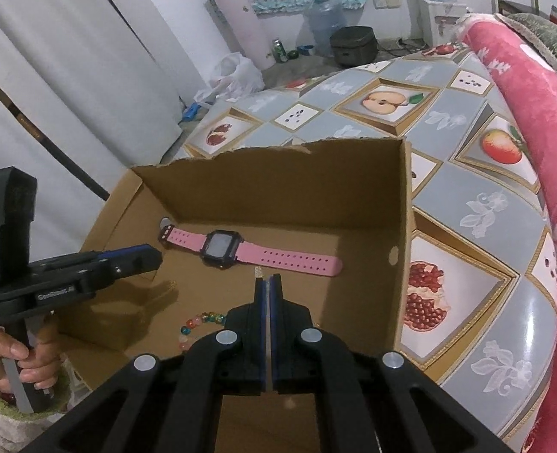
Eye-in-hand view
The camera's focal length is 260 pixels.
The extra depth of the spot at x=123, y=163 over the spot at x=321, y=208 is 40.1 inches.
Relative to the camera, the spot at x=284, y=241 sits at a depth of 10.9 inches.
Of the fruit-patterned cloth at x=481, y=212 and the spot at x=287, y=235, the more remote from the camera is the spot at x=287, y=235.
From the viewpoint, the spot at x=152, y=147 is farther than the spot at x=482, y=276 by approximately 47.5 inches.
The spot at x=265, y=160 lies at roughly 8.1 inches from the camera.
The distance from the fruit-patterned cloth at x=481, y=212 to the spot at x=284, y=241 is 8.2 inches.
